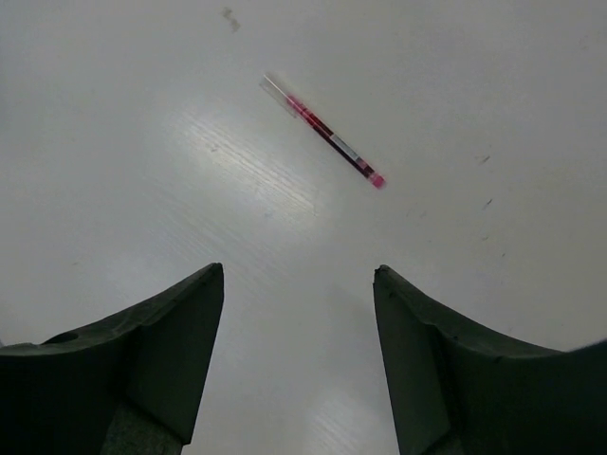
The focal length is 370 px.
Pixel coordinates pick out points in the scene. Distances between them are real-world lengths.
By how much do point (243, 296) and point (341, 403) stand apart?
0.400ft

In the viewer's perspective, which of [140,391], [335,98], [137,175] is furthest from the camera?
[137,175]

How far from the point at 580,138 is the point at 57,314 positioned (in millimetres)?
486

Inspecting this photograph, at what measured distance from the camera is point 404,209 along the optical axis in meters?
0.309

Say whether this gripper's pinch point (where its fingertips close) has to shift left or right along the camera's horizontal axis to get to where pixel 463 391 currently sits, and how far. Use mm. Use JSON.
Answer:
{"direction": "right", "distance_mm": 31}

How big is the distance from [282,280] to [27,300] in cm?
25.4

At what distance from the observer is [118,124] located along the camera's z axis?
354mm

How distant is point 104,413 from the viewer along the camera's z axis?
0.218 ft

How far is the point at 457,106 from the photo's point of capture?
308 mm

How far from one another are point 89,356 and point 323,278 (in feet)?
0.850

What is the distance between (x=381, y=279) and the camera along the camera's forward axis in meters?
0.134

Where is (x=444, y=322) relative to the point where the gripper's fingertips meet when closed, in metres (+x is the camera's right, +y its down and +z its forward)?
(0.037, 0.004, -0.062)

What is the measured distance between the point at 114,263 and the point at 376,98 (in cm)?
28.1

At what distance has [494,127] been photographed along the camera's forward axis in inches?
11.91

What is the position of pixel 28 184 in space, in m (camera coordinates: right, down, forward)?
(-0.280, -0.040, 0.365)

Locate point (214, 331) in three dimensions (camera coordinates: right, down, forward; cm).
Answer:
(-3.5, 3.9, 13.6)

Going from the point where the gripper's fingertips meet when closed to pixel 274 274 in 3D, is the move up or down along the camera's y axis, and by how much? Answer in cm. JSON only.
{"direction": "down", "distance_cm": 2.4}

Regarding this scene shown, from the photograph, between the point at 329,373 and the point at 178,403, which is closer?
the point at 178,403

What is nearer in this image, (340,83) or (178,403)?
(178,403)

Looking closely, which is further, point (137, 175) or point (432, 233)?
point (137, 175)

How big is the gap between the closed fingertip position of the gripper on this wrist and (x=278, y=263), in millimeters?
175

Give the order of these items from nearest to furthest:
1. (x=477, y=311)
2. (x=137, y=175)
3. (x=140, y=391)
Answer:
(x=140, y=391)
(x=477, y=311)
(x=137, y=175)

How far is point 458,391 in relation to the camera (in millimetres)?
63

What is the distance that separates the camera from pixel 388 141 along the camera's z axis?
1.033 ft

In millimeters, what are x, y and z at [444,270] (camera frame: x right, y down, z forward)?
(108, 37, 302)

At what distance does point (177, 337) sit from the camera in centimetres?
10.1

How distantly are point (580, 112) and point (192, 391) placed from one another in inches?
13.38
